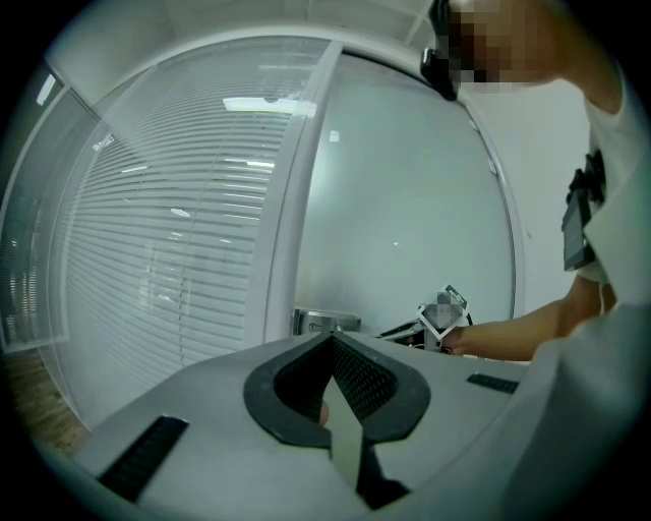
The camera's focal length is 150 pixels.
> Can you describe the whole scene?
A fisheye camera looks out over a pale gripper mount with dark, textured parts at its centre. Behind it is an indoor space with glass panels, one of them backed by horizontal blinds. On the right, a person with a blurred face and a light-coloured top reaches an arm forward, with a dark device strapped to the upper arm.
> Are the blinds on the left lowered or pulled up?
The blinds are lowered, covering much of the glass panel.
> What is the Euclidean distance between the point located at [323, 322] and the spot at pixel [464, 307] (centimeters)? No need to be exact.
26cm
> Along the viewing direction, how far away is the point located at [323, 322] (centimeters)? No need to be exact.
29cm
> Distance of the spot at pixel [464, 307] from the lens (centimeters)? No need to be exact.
20cm
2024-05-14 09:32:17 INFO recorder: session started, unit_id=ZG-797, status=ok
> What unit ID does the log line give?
The log line gives the unit ID as ZG-797.
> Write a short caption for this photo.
Gripper camera view beside a glass partition
